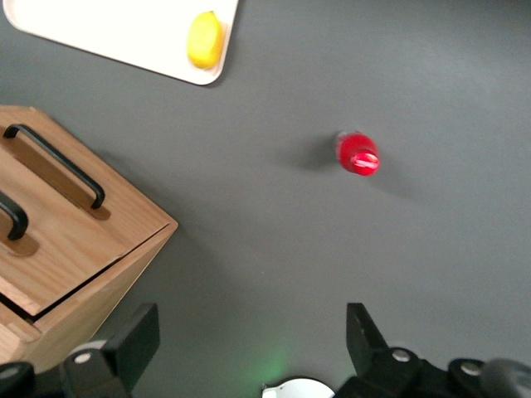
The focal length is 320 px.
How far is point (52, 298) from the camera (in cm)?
31.3
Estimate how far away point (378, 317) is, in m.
0.615
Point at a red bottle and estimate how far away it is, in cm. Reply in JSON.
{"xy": [357, 151], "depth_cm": 36.6}
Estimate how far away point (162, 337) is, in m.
0.694
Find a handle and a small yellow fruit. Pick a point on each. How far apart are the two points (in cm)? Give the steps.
Handle: at (13, 128), depth ≈ 45.9 cm
Small yellow fruit: at (205, 33), depth ≈ 46.6 cm
Difference in the image plane ≈ 31.1 cm
Depth difference = 46.6 - 45.9 = 0.7 cm
Total distance = √(difference in the image plane² + depth difference²) = √(31.1² + 0.7²) = 31.1 cm
